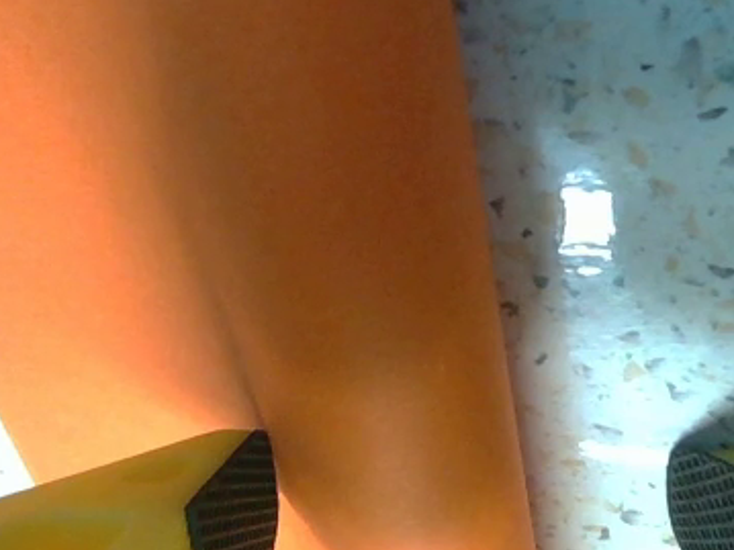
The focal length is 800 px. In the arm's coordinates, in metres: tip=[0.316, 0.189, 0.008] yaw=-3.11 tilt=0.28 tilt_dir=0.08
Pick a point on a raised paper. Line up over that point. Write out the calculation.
Raised paper: pixel (170, 84)
Going straight down, the gripper lands at: (491, 469)
Gap right in the picture ~ -0.032 m
Gap up in the picture ~ 0.045 m
Picture right, in the arm's axes = (cos(yaw), sin(yaw)) = (cos(-3.11), sin(-3.11)) = (-1.000, -0.032)
Picture up, in the arm's axes = (-sin(yaw), cos(yaw)) = (0.032, -1.000)
Move = gap right * picture right + gap up * picture up = -0.032 * (-1.000, -0.032) + 0.045 * (0.032, -1.000) = (0.033, -0.044) m
Target = tip + move = (0.316, 0.189) + (0.033, -0.044) = (0.349, 0.145) m
Distance to move = sqrt(0.033**2 + (-0.044)**2) = 0.055 m
Lined up to begin with (within 0.02 m)? 0.055 >= 0.02, so no
